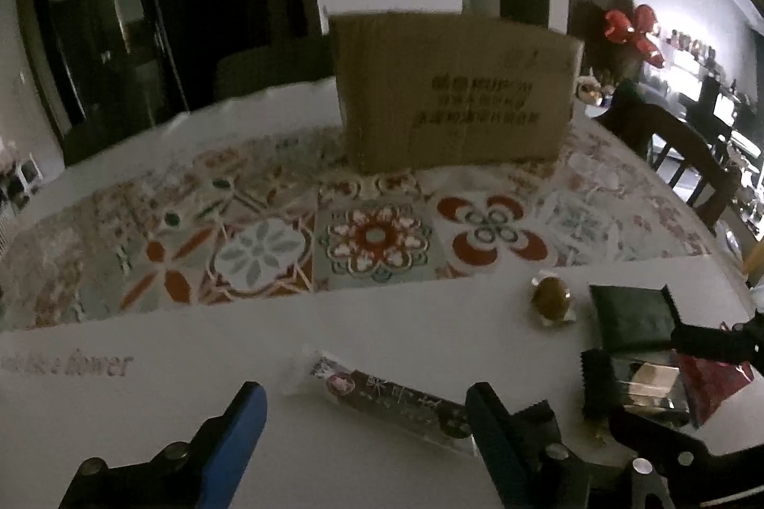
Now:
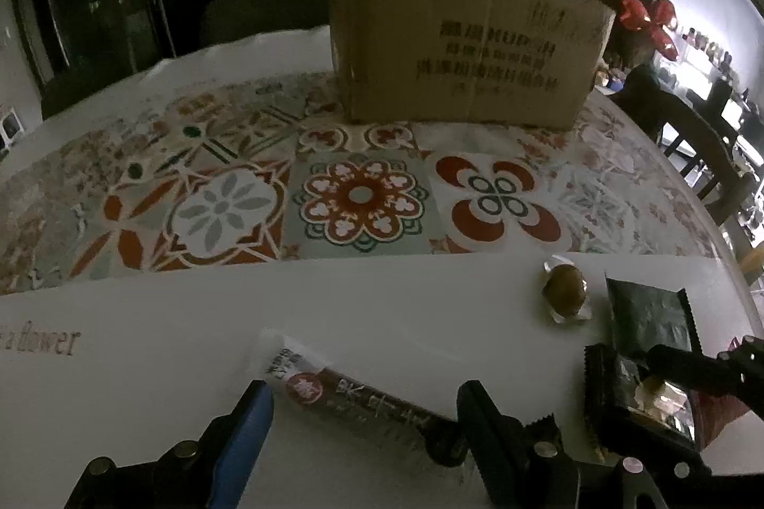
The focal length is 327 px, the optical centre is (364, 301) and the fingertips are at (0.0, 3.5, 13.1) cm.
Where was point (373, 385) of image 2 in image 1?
[393, 381]
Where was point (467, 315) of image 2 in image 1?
[469, 326]
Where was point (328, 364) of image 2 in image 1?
[357, 368]
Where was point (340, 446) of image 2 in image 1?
[369, 428]
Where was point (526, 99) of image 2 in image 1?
[512, 136]
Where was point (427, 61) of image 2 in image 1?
[423, 113]
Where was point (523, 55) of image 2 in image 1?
[505, 97]
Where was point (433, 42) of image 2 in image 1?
[426, 96]
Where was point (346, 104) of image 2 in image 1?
[357, 157]
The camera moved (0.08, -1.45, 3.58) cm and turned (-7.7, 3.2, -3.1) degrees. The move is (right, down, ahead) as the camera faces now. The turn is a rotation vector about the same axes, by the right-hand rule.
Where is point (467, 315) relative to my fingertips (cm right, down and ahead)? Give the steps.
In image 1: (469, 326)
Lens distortion: small
Corrected for the turn = (469, 326) rotated by (7.7, -3.2, 3.1) degrees = (449, 287)
Parallax in y = 287 - 315 = -28 px
Pixels from centre = 287 - 301 = -14 px
Depth = (focal length * move down - pixels from centre * move ahead) / parallax = (327 * (-1.45) - (-14) * 3.58) / (-28) = (-474.15 - (-50.12)) / (-28) = -424.03 / (-28) = 15.1 cm
Right of the camera ≈ 4.9 cm
Down from the camera ≈ 0.7 cm
Offset = (right, down, depth) - fingertips = (4.9, 0.7, 15.1) - (0.0, 3.5, 13.1) = (4.9, -2.8, 2.0) cm
Between the fingers? no
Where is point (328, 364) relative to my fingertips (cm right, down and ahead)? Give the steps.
In image 1: (357, 368)
Lens distortion: small
Corrected for the turn = (357, 368) rotated by (7.7, -3.2, 3.1) degrees = (337, 322)
Parallax in y = 322 - 364 = -42 px
Pixels from centre = 322 - 301 = 21 px
Depth = (focal length * move down - pixels from centre * move ahead) / parallax = (327 * (-1.45) - 21 * 3.58) / (-42) = (-474.15 - 75.18) / (-42) = -549.33 / (-42) = 13.1 cm
Right of the camera = (x - centre x) * depth / focal length = (328 - 364) * 13.1 / 327 = -1.4 cm
Down from the camera = (y - centre y) * depth / focal length = (364 - 301) * 13.1 / 327 = 2.5 cm
Offset = (right, down, depth) - fingertips = (-1.4, 2.5, 13.1) - (0.0, 3.5, 13.1) = (-1.4, -1.0, 0.0) cm
Between the fingers? yes
